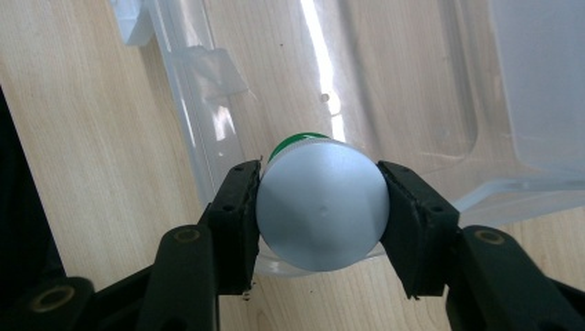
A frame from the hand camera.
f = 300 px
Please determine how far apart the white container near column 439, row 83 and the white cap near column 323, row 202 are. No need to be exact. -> 7 inches
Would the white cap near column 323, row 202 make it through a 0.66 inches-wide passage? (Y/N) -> N
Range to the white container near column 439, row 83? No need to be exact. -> 9 inches
